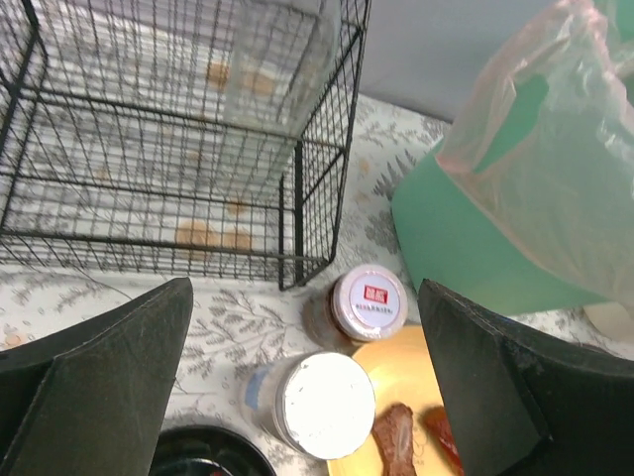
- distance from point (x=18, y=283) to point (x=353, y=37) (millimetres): 326
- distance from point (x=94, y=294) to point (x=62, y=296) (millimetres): 24
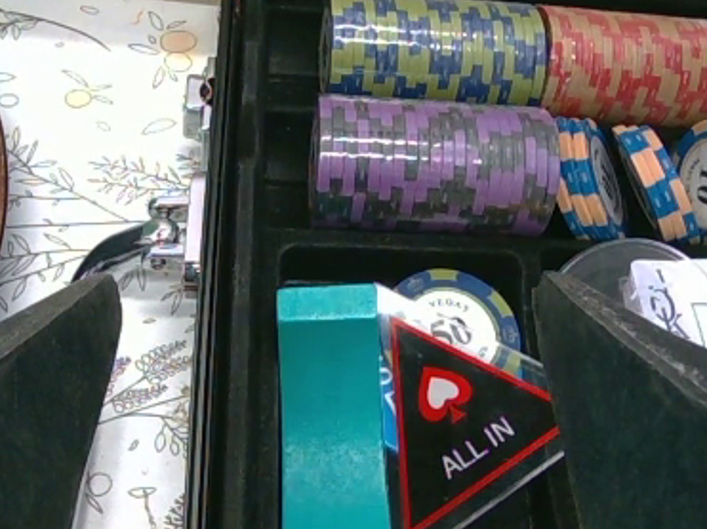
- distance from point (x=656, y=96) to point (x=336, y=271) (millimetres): 117
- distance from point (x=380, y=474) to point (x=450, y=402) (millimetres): 27
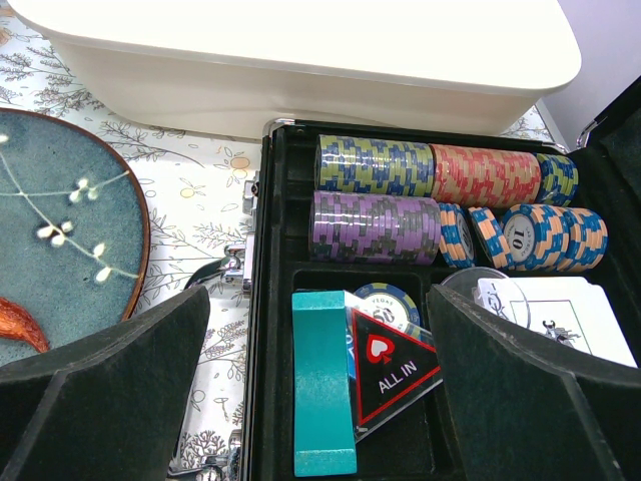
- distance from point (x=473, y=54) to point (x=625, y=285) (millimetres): 157
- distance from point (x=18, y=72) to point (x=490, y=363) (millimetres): 364
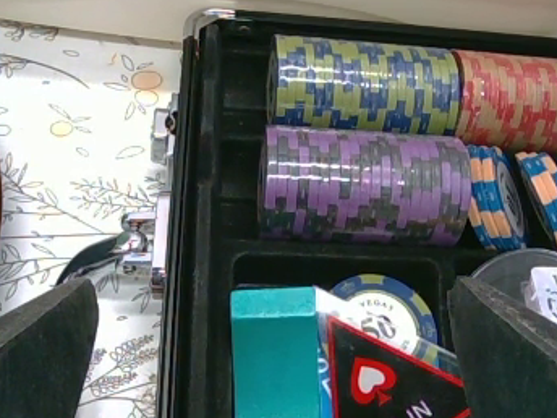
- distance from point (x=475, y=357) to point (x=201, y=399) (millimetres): 69
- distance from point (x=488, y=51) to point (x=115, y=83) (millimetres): 155
